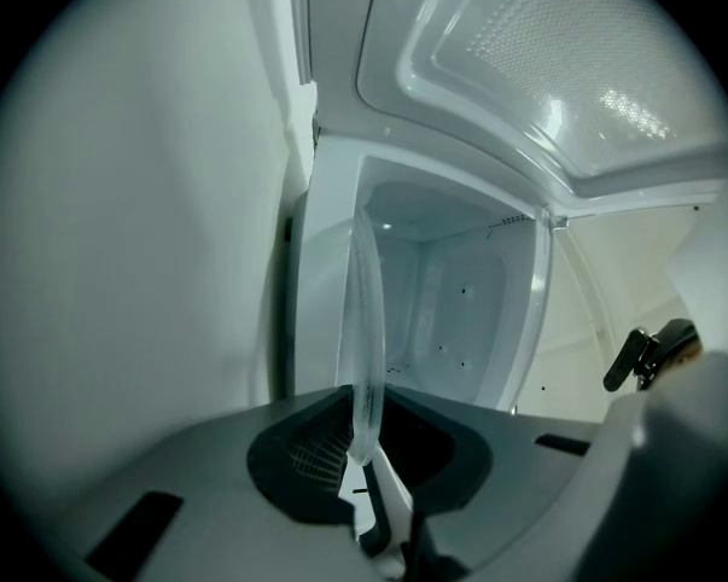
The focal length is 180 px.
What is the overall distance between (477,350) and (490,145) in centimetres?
23.4

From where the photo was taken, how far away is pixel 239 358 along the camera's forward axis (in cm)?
7.5

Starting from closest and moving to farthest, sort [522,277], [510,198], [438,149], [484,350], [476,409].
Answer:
[476,409] → [438,149] → [510,198] → [522,277] → [484,350]

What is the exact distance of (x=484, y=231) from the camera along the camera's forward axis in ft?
0.66

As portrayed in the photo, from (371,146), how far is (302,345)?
12.8 centimetres

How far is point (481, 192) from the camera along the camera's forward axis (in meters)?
0.12

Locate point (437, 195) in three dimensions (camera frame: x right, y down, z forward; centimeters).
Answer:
(6.8, -9.0, 15.1)

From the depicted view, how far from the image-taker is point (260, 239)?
8.9 centimetres

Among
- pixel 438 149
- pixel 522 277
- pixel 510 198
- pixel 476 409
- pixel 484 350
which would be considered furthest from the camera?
pixel 484 350

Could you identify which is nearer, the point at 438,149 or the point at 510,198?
the point at 438,149

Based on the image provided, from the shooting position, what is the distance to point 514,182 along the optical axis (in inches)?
3.96

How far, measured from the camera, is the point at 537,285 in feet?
0.45

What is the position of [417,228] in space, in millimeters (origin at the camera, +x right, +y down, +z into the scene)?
(89, -105, 290)

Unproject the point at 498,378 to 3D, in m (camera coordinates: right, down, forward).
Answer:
(0.145, 0.095, 0.159)

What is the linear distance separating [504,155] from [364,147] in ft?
0.28

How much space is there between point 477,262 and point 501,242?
55mm

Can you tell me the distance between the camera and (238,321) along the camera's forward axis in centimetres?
7.4

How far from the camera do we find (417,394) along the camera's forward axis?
0.270 ft

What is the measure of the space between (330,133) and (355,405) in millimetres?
163

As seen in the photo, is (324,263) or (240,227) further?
(324,263)

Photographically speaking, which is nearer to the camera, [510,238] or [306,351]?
[306,351]

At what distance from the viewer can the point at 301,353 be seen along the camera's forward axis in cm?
10.2

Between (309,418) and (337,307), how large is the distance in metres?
0.06
